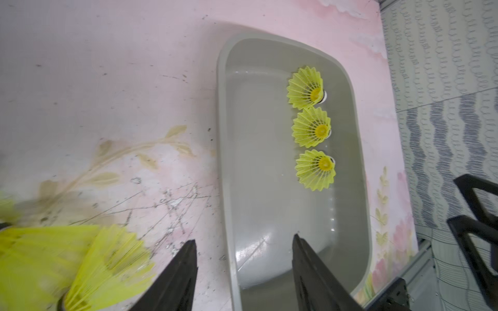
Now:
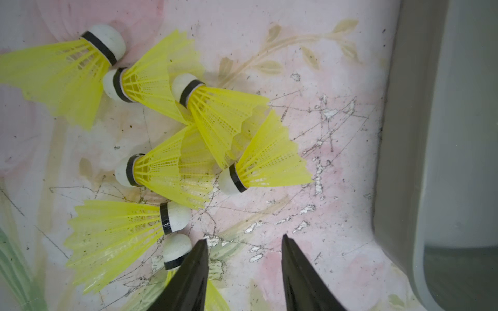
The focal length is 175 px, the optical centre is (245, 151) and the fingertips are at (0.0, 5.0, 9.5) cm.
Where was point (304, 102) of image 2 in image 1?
[148, 200]
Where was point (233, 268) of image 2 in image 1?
out of view
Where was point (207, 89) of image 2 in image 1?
[13, 232]
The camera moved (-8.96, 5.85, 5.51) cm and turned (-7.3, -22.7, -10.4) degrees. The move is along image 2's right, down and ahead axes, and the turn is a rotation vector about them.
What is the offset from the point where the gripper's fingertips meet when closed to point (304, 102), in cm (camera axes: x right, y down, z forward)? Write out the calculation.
Same point in image 1: (148, 200)
Lens distortion: small
Without the rotation = (148, 200) rotated by (7.3, 22.7, 10.4) degrees = (222, 162)
Parallax in x = 222 - 304 = -82 px
Pixels from centre = 222 - 245 = -23 px
Depth = (focal length * move right - pixels from centre * move ahead) / parallax = (175 * (-8.96) - (-23) * 5.51) / (-82) = (-1568 - (-126.73)) / (-82) = -1441.27 / (-82) = 17.6 cm
Right of the camera ≈ 5.9 cm
Down from the camera ≈ -4.6 cm
From the fingertips = (right, down, depth) - fingertips = (5.9, -4.6, 17.6) - (0.0, 5.0, 9.5) = (5.9, -9.6, 8.1) cm
Between the fingers? no
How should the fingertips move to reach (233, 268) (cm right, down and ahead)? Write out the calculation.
Same point in image 1: out of view, so can't triangulate
Depth by eye ≈ 18.4 cm
Right of the camera ≈ -1.2 cm
Down from the camera ≈ 11.6 cm
From the fingertips = (right, down, depth) - fingertips = (-1.2, 11.6, 18.4) - (0.0, 5.0, 9.5) = (-1.2, 6.6, 8.9) cm
Between the fingers? no
